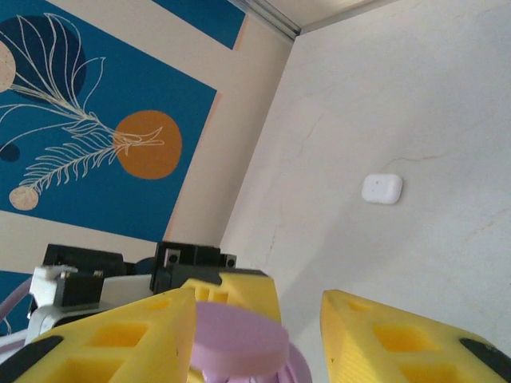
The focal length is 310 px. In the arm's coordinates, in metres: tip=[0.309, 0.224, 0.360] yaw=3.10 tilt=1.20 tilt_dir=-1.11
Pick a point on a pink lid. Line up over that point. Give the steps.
Pink lid: pixel (240, 339)
Going straight down, the gripper lands: right of the picture
Error right in the picture ≈ -0.024 m
Error up in the picture ≈ -0.009 m
Picture right, in the arm's axes = (cos(yaw), sin(yaw)) = (cos(3.10), sin(3.10)) = (-0.999, 0.042)
Picture up, in the arm's axes = (-sin(yaw), cos(yaw)) = (-0.042, -0.999)
Move = error right × picture right + error up × picture up = -0.024 × (-0.999, 0.042) + (-0.009) × (-0.042, -0.999) = (0.024, 0.008) m
Goal = tip + move = (0.309, 0.224) + (0.024, 0.008) = (0.333, 0.232) m
Length of the move = √(0.024² + 0.008²) = 0.025 m
Already lined up (within 0.02 m)? 0.025 ≥ 0.02, so no
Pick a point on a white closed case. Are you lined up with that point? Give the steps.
White closed case: pixel (382, 189)
Going straight down, the gripper lands: right of the picture
Error right in the picture ≈ -0.118 m
Error up in the picture ≈ 0.202 m
Picture right, in the arm's axes = (cos(yaw), sin(yaw)) = (cos(3.10), sin(3.10)) = (-0.999, 0.042)
Picture up, in the arm's axes = (-sin(yaw), cos(yaw)) = (-0.042, -0.999)
Move = error right × picture right + error up × picture up = -0.118 × (-0.999, 0.042) + 0.202 × (-0.042, -0.999) = (0.109, -0.207) m
Goal = tip + move = (0.309, 0.224) + (0.109, -0.207) = (0.418, 0.017) m
Length of the move = √(0.109² + (-0.207)²) = 0.234 m
Lined up (within 0.02 m)? 0.234 ≥ 0.02, so no
